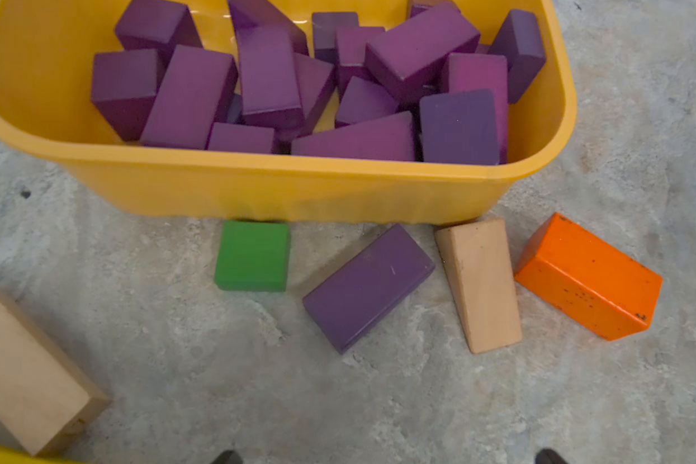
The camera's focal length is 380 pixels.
Query: teleop check: sideways distance from claw to the green block seen at (255,243)?
Result: Left by 6 centimeters
Query: fingertips to the purple bar seen at (348,304) under 4.7 centimeters?
Result: No
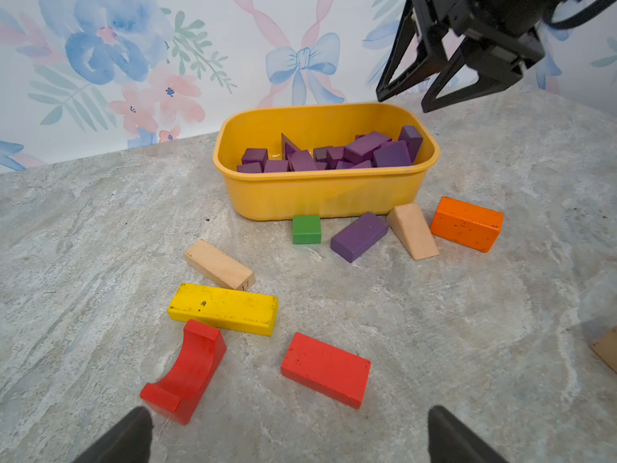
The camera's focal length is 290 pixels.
Query: teleop check: sideways distance from claw to the orange block seen at (468,224)?
Result: Right by 18 centimeters
Query: fingertips to the yellow storage bin seen at (329,194) under 10 centimeters?
Result: No
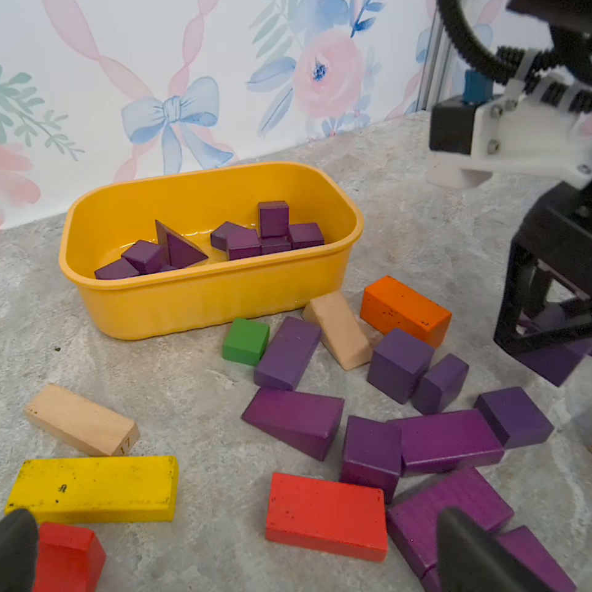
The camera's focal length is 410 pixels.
Query: teleop check: sideways distance from claw to the purple brick seen at (297,416)?
Result: Right by 4 centimeters
Query: fingertips to the red block seen at (72,557) under 9.8 centimeters?
Result: No
